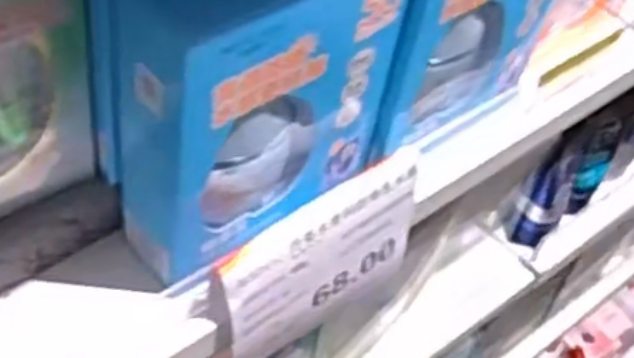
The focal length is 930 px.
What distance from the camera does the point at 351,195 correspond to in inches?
20.50

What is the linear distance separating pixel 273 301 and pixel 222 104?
148 mm

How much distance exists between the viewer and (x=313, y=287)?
1.797 feet

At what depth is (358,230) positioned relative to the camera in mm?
543

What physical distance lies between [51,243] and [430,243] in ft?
1.355

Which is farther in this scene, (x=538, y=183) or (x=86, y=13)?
(x=538, y=183)

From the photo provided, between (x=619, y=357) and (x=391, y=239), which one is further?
(x=619, y=357)

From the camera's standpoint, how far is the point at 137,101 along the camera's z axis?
17.05 inches

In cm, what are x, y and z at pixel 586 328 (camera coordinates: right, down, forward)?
(44.0, 24.6, 155.2)

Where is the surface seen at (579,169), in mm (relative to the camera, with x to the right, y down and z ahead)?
(258, -9, 934)

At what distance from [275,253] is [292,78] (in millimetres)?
103

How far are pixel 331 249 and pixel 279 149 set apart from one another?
72 mm

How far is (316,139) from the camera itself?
1.657 feet

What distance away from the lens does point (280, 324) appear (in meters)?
0.553

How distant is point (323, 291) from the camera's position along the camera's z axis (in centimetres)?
56.1

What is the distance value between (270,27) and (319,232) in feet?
0.475

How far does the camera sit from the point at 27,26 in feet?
1.330

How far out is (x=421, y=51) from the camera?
51.2cm

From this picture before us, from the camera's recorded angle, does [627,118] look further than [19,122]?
Yes

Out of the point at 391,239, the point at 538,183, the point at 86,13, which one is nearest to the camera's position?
the point at 86,13

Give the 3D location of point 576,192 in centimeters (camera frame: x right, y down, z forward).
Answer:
(26.7, 1.4, 97.5)

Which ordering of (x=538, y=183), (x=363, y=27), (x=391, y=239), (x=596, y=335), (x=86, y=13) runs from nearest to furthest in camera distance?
(x=86, y=13) < (x=363, y=27) < (x=391, y=239) < (x=538, y=183) < (x=596, y=335)

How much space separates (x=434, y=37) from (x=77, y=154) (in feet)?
0.664
